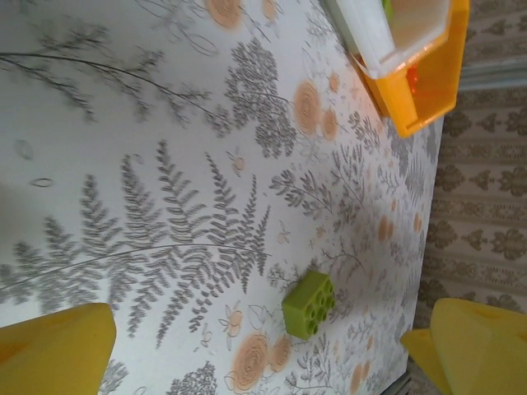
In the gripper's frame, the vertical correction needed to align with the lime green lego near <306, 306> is 11.0 cm down.
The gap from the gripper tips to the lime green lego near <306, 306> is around 16.1 cm.
